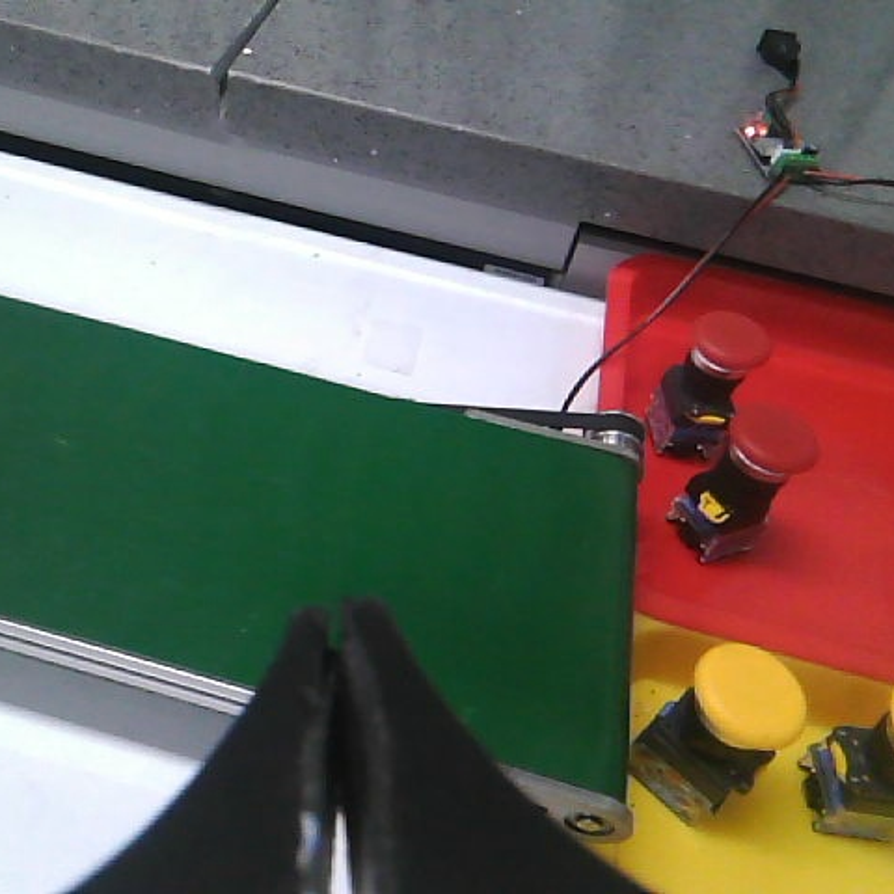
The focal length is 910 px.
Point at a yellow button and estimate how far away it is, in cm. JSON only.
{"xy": [753, 706], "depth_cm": 30.9}
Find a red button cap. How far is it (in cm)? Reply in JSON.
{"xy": [729, 336], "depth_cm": 43.3}
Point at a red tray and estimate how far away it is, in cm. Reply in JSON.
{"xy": [831, 591], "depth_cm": 43.2}
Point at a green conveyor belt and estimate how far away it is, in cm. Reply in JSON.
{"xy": [99, 483], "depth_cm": 35.1}
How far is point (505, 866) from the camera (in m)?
0.062
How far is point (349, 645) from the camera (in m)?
0.098
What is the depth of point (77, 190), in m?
0.586
